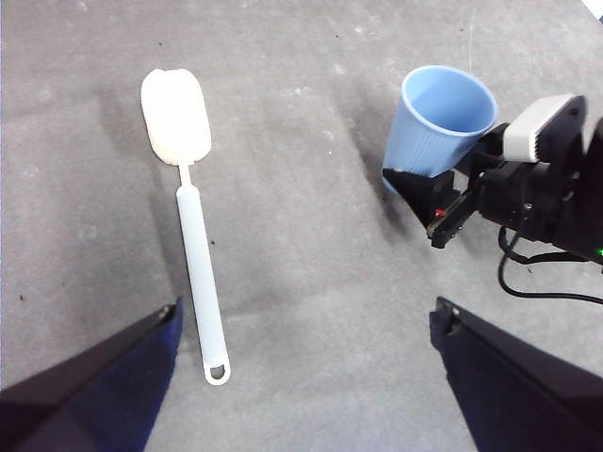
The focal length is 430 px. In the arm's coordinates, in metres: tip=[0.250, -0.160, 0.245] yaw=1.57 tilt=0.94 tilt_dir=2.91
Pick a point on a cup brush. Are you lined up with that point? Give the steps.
Cup brush: at (189, 217)
Where the gripper would land, going straight down: (217, 427)
Gap right in the image ≈ -0.043 m
Gap up in the image ≈ 0.155 m
Image right, in the arm's axes = (cos(yaw), sin(yaw)) = (cos(1.57), sin(1.57)) = (0.001, 1.000)
Image up, in the arm's axes = (-sin(yaw), cos(yaw)) = (-1.000, 0.001)
Move = gap right × image right + gap up × image up = -0.043 × (0.001, 1.000) + 0.155 × (-1.000, 0.001) = (-0.155, -0.043) m
New position = tip + move = (0.250, -0.160) + (-0.155, -0.043) = (0.095, -0.203) m
Distance to move = √((-0.155)² + (-0.043)²) = 0.161 m
Lined up (within 0.02 m)? 0.161 ≥ 0.02, so no
